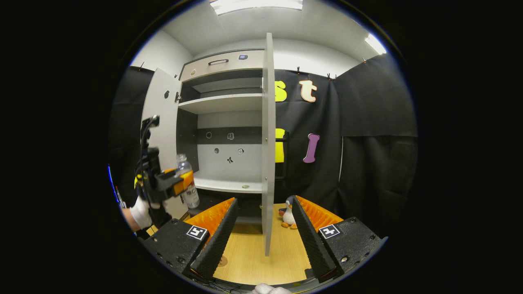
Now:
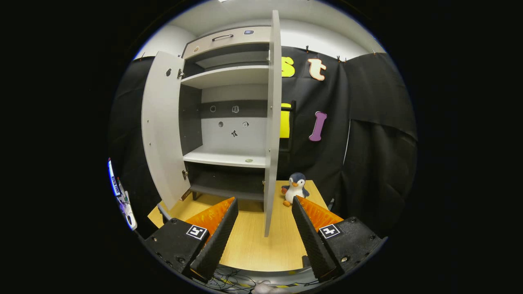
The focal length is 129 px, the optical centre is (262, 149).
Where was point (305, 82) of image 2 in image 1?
[297, 105]
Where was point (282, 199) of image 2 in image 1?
[280, 221]
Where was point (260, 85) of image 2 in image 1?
[255, 112]
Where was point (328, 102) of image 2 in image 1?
[320, 123]
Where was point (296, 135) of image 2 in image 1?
[290, 161]
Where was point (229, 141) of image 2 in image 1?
[225, 168]
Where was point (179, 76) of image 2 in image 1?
[177, 100]
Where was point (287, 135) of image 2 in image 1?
[281, 160]
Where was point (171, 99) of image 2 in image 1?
[169, 123]
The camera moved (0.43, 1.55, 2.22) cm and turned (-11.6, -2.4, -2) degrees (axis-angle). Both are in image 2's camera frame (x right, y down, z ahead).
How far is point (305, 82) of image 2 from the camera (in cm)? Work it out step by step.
Same point in image 1: (297, 105)
Lens distortion: too large to triangulate
Estimated depth ≈ 87.3 cm
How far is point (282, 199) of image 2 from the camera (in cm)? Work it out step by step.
Same point in image 1: (280, 221)
Lens distortion: too large to triangulate
Estimated depth ≈ 77.3 cm
